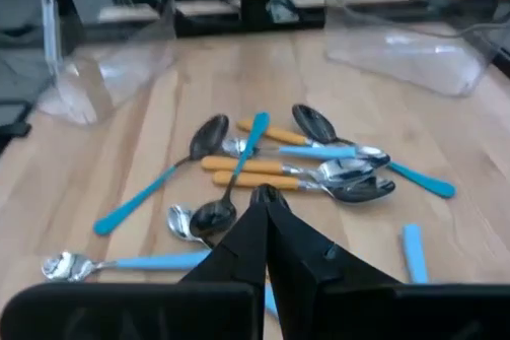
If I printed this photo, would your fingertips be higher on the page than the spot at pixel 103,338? Yep.
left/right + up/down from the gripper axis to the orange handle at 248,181 Right: 0.8 cm / down: 9.5 cm.
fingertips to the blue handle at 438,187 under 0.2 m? Nope.
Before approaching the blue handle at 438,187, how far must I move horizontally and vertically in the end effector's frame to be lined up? Right: 20.8 cm / down: 9.3 cm.
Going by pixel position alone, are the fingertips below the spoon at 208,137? Yep.
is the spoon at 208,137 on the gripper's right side Nope.
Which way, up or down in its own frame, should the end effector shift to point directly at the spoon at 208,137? Down.
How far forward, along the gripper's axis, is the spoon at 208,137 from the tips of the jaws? Approximately 28.9 cm.
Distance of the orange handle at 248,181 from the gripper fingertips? Approximately 25.4 cm.
